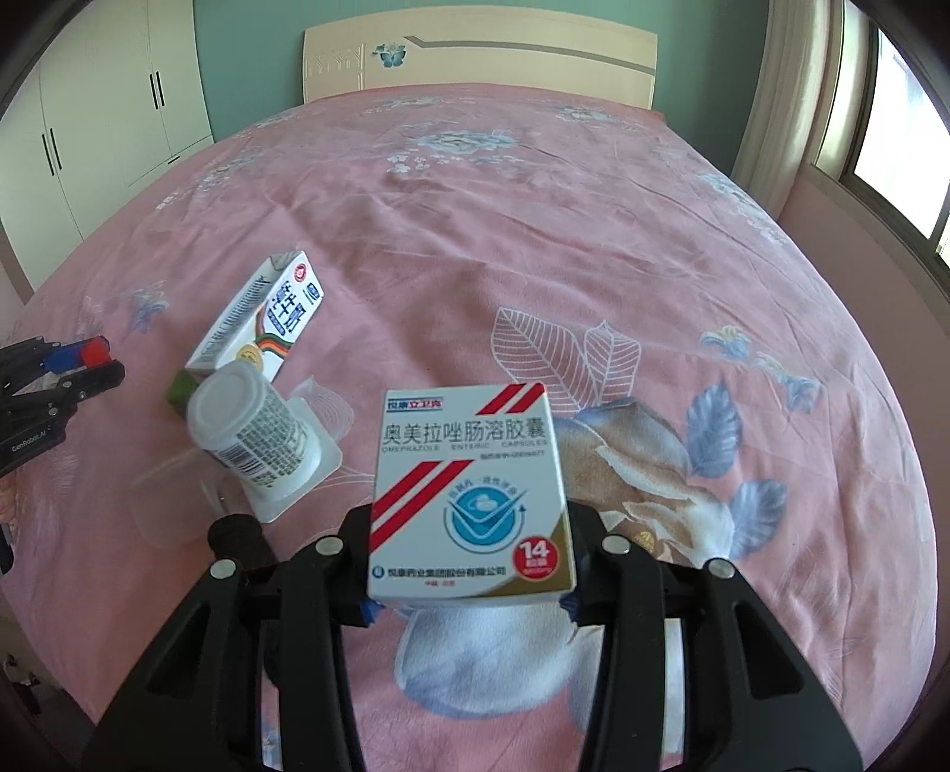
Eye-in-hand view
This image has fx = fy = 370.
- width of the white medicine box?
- 1.7 in
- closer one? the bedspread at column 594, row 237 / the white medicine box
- the white medicine box
